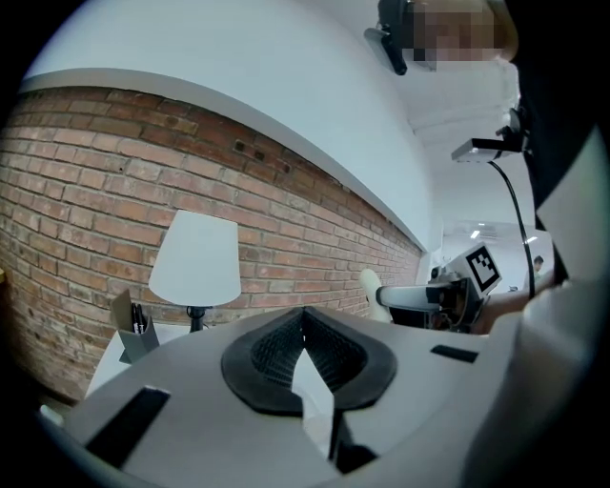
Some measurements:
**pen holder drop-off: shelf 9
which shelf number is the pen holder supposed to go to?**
shelf 9

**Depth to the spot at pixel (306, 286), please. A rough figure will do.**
65 centimetres

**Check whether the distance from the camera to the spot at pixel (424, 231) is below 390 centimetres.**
Yes

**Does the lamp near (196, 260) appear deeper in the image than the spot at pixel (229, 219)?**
No

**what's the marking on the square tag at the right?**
It has a black and white blocky fiducial pattern.

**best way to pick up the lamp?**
Grip it by the dark stem below the shade so the shade doesn't get crushed.

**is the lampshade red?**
No, it's white.

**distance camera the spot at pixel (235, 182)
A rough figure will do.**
42 centimetres

